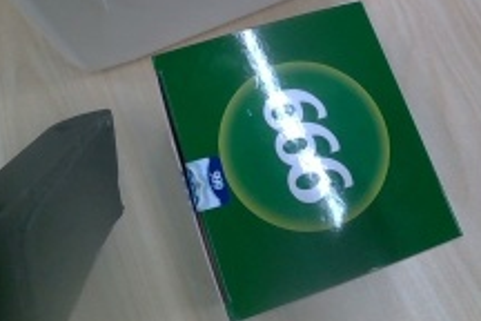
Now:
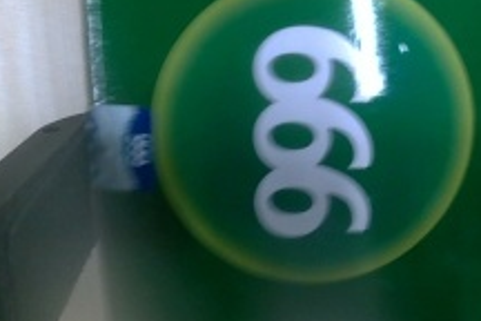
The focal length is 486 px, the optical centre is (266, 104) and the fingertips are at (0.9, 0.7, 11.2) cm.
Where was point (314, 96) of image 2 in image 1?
[299, 122]
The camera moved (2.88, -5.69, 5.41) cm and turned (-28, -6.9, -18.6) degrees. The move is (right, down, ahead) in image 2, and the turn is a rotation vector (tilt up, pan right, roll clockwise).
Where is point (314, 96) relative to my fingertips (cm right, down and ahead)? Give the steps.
Match in image 1: (299, 122)
Lens distortion: small
Corrected for the turn = (299, 122) rotated by (28, 6.9, 18.6) degrees = (399, -107)
Disparity in y = -107 - 96 = -203 px
Pixels from centre = -107 - 104 = -211 px
Depth = (focal length * move down - pixels from centre * move ahead) / disparity = (486 * (-5.69) - (-211) * 5.41) / (-203) = (-2765.34 - (-1141.51)) / (-203) = -1623.83 / (-203) = 8.0 cm
Right of the camera = (x - centre x) * depth / focal length = (314 - 266) * 8.0 / 486 = 0.8 cm
Down from the camera = (y - centre y) * depth / focal length = (96 - 104) * 8.0 / 486 = -0.1 cm
Offset = (right, down, depth) - fingertips = (0.8, -0.1, 8.0) - (0.9, 0.7, 11.2) = (-0.1, -0.8, -3.2) cm
Between the fingers? maybe
